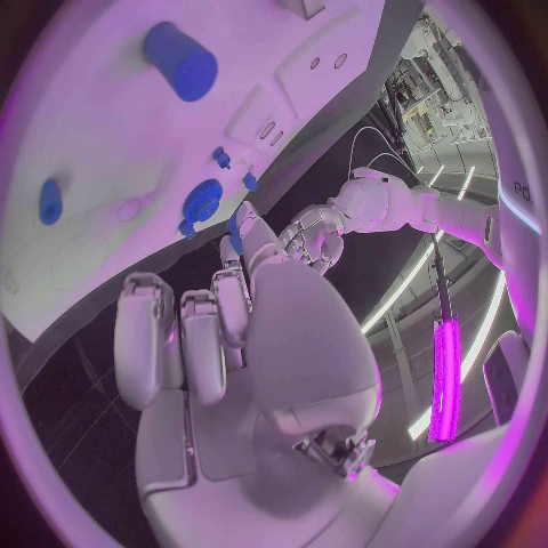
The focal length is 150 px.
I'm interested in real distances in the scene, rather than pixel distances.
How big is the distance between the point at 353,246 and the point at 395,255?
18.87 inches

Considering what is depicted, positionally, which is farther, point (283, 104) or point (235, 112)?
point (283, 104)

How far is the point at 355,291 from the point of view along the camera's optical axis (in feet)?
3.658

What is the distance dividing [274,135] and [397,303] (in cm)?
341.9

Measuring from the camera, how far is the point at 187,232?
0.665 ft

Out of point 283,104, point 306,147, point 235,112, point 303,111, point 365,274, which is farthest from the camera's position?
point 365,274

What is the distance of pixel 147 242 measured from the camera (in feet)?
0.531

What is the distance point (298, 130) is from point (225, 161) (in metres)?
0.172

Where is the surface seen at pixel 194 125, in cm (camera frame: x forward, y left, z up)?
(9.4, 6.0, 9.6)

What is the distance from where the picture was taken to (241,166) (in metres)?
0.211

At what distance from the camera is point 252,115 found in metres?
0.124

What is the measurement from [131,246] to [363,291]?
1.364 m

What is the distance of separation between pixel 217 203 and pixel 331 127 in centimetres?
36.6

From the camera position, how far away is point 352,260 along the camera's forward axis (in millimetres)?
1045

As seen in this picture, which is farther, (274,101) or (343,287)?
(343,287)

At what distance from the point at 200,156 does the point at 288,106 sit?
0.121 m

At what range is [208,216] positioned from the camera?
0.211m

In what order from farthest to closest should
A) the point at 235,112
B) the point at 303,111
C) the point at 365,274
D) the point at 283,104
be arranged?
the point at 365,274 → the point at 303,111 → the point at 283,104 → the point at 235,112

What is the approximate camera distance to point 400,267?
108.8cm

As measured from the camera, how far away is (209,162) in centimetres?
15.0

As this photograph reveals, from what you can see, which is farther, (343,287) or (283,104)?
(343,287)

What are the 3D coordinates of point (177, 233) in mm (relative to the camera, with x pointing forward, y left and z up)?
(216, 146, 51)

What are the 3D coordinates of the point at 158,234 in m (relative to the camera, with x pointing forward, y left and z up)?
(0.171, 0.147, 0.042)
